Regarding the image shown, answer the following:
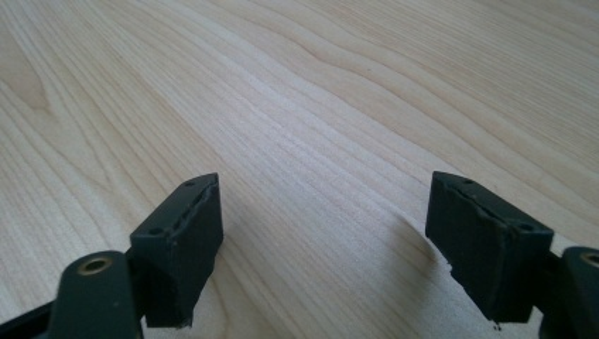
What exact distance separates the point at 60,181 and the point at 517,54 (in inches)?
8.66

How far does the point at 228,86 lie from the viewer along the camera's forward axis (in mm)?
141

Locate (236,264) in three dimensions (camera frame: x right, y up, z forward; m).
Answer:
(-0.021, -0.032, 0.101)

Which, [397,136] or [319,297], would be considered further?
[397,136]

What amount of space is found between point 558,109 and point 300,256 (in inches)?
5.51

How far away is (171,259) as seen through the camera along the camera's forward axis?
2.38 inches

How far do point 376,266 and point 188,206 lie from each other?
0.214ft

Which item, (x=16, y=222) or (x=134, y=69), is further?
(x=134, y=69)

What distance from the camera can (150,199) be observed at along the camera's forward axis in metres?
0.112

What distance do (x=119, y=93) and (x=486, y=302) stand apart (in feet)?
0.502

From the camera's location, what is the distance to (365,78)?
0.483 ft

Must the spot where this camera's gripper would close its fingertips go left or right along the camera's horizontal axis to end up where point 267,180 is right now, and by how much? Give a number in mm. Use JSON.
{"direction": "left", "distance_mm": 21}

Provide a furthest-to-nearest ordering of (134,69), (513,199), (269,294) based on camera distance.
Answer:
(134,69) > (513,199) > (269,294)

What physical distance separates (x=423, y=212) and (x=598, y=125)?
0.328 ft

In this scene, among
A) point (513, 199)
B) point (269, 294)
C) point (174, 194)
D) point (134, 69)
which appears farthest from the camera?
point (134, 69)

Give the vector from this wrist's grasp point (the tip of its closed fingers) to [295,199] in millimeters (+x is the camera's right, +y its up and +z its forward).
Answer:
(-10, -5, 2)

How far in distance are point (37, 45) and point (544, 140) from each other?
24.0cm

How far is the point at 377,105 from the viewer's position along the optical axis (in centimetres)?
13.9

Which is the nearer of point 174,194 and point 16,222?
point 174,194

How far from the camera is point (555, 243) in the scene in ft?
0.360

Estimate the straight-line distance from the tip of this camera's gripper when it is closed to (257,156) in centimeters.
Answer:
3.0

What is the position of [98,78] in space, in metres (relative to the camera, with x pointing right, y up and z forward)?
(-0.092, 0.042, 0.140)

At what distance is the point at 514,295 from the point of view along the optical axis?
64 millimetres

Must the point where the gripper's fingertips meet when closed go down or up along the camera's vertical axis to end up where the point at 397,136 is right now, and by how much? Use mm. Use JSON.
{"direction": "up", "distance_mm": 21}

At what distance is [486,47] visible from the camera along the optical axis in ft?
0.535

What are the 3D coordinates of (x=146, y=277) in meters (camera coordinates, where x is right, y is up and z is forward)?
(-0.031, -0.022, 0.061)

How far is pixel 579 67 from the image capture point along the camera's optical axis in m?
0.158
